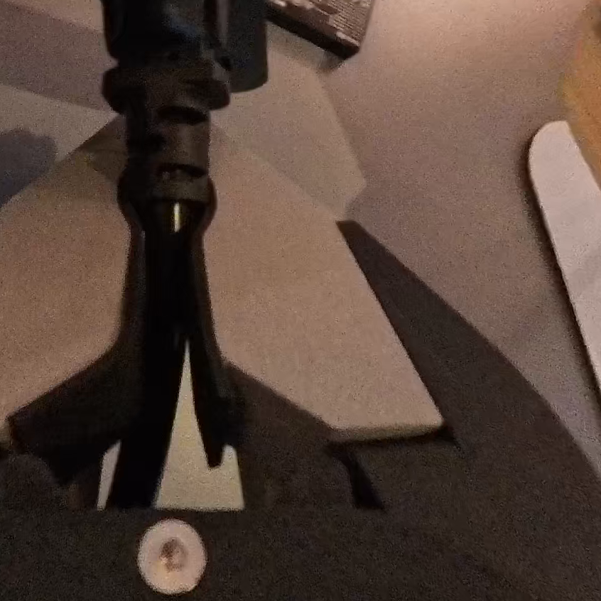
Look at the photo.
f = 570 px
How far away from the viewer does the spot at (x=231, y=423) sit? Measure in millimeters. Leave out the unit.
77
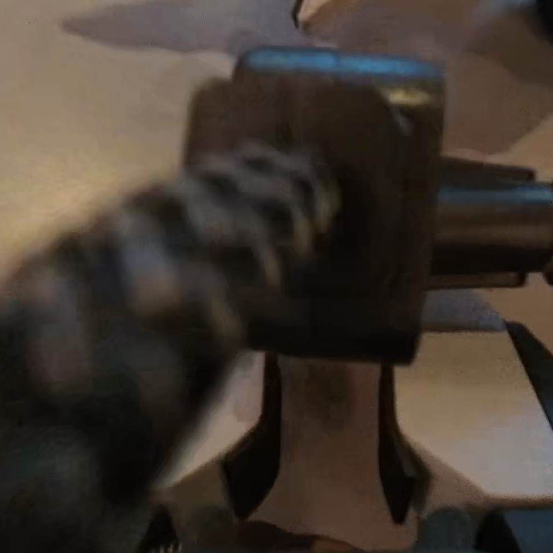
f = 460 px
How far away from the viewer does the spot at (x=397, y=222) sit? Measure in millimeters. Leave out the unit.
55
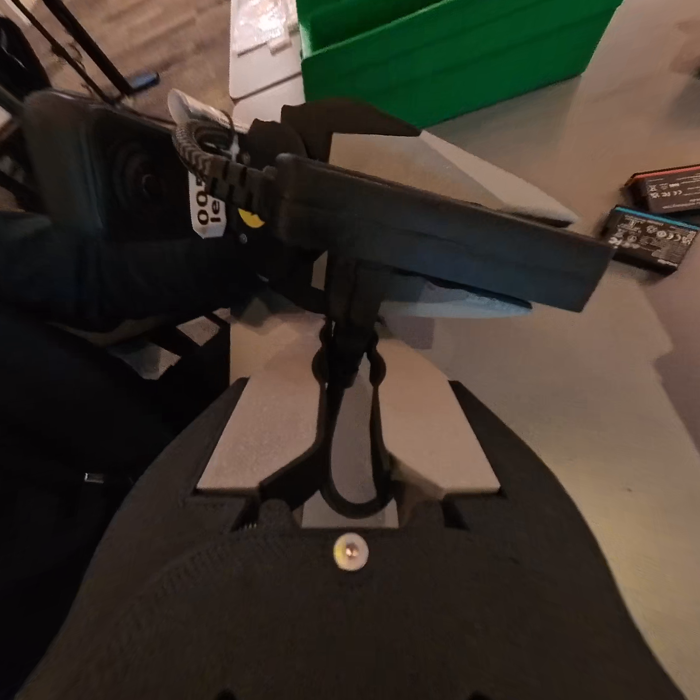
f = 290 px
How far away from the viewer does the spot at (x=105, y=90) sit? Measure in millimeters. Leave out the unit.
2236
